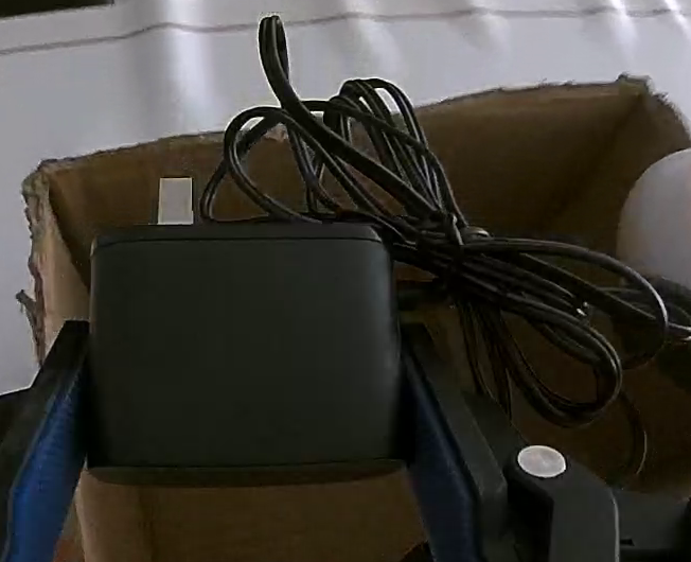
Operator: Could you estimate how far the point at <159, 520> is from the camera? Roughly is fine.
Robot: 11 in.
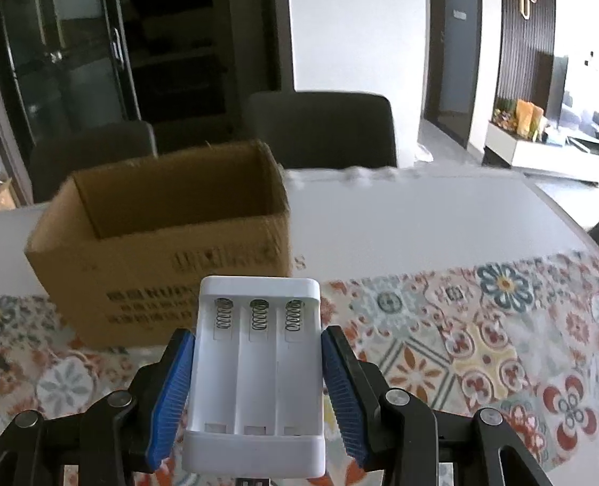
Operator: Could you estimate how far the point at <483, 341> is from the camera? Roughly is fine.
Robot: 13 in.
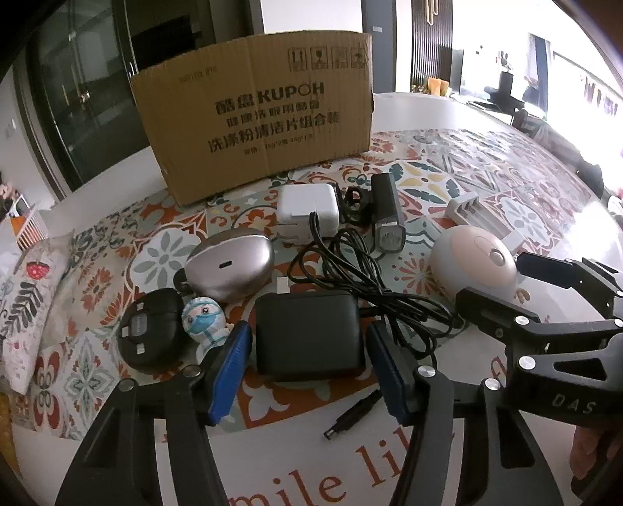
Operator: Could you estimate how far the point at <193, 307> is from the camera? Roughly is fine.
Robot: 5 in.
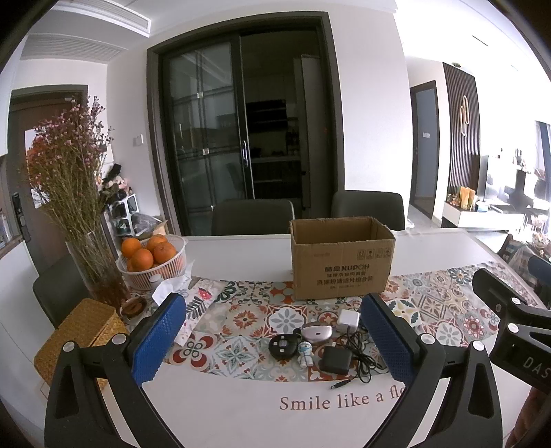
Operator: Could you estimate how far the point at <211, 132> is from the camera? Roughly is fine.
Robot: 61 in.
